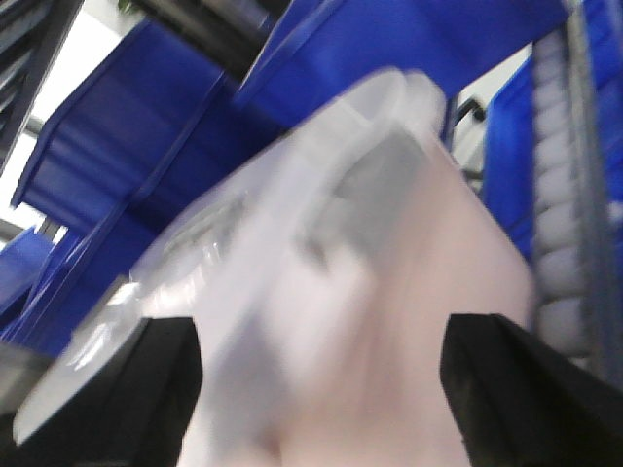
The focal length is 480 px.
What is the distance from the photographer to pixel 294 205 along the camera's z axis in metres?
0.24

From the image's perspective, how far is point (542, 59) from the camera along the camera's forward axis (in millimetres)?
504

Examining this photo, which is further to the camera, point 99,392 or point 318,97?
point 318,97

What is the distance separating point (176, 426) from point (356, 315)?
8.9cm

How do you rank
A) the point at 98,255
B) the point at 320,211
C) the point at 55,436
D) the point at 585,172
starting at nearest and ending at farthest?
the point at 55,436 < the point at 320,211 < the point at 585,172 < the point at 98,255

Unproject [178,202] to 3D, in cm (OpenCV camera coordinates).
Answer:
(-22.6, -2.5, 81.4)

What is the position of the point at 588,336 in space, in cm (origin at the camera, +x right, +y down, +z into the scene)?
(15.7, 6.8, 27.6)

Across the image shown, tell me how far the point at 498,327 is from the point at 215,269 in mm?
198

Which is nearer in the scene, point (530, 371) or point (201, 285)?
point (530, 371)

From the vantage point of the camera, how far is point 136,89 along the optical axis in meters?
0.81

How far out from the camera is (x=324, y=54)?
1.780 ft

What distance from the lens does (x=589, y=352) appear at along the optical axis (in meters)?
0.27

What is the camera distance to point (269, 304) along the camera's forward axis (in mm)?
206

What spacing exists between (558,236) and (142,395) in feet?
1.06

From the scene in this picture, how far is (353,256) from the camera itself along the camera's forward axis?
17.6 centimetres

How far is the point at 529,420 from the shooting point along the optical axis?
0.261ft

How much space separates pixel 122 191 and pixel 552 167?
2.221 ft

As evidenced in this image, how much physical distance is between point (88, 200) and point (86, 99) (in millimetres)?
178

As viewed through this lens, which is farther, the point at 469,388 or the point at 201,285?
the point at 201,285

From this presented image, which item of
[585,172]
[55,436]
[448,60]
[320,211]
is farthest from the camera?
[448,60]

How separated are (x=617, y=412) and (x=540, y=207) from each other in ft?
1.10

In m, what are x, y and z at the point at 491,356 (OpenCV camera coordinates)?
(0.036, 0.028, 0.098)

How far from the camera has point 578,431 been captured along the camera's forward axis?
0.07 m
